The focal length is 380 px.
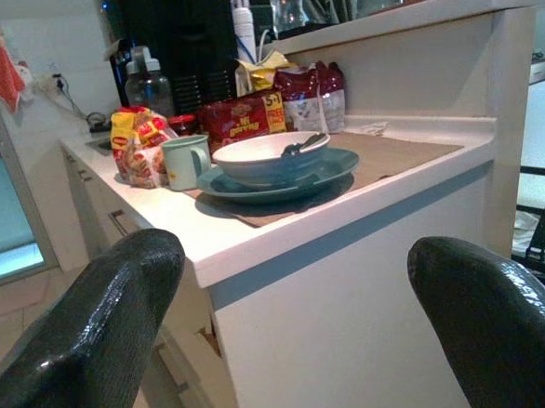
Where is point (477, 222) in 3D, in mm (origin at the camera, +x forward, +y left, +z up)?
(697, -376, -34)

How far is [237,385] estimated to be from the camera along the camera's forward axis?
1.531ft

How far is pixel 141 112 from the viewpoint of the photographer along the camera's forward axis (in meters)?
0.677

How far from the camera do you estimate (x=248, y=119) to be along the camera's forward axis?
0.780 meters

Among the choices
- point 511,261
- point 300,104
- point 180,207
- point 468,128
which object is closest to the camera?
point 511,261

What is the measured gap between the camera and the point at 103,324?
6.2 cm

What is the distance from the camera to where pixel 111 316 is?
2.52 inches

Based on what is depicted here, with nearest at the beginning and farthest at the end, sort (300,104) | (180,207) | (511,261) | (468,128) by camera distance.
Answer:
1. (511,261)
2. (180,207)
3. (468,128)
4. (300,104)

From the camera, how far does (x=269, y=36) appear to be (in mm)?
1083

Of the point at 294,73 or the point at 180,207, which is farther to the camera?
the point at 294,73

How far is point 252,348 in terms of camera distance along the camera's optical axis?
46.5 cm

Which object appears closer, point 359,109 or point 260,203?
point 260,203

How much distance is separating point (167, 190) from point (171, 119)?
20.8 centimetres

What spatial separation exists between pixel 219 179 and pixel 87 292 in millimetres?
485

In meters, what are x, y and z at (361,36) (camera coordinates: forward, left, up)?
(0.784, -0.182, 0.343)

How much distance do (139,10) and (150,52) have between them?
8.7 cm

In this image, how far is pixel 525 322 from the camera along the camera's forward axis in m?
0.064

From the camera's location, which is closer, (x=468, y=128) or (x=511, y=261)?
(x=511, y=261)

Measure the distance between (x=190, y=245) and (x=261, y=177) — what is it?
12.2cm

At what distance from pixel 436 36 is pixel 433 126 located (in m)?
0.159

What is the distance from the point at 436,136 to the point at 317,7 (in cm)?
60.4

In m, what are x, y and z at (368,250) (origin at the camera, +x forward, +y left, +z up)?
(0.542, -0.137, -0.066)

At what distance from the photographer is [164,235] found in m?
0.093
